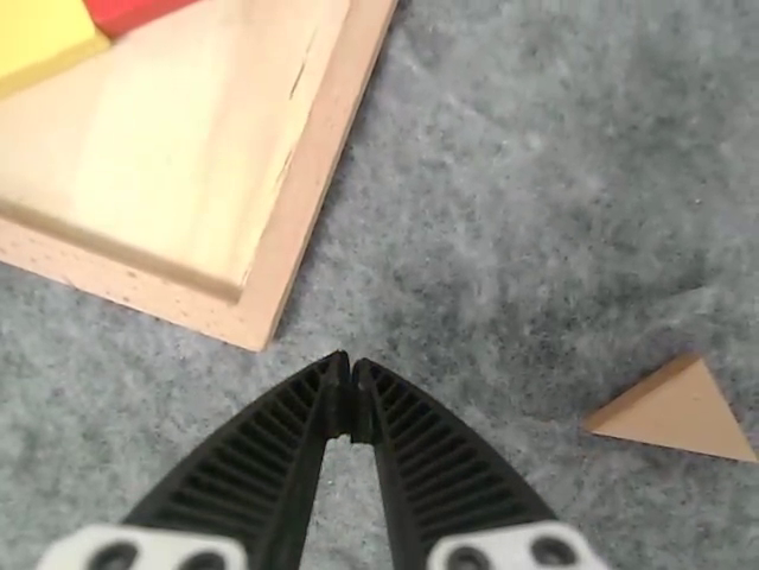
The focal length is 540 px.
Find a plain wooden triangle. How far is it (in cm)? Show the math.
Pixel: (675, 409)
Edge pixels: (670, 447), (687, 353)
Size in pixels = sqrt((687 - 670)^2 + (447 - 353)^2) = 96 px
Real size: about 2.4 cm
Distance from the camera = focal length * real size / size in pixels = 540 * 2.4 / 96 = 13.5 cm
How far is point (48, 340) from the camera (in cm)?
13.9
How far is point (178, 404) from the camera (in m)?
0.14
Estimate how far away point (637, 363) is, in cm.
14.4
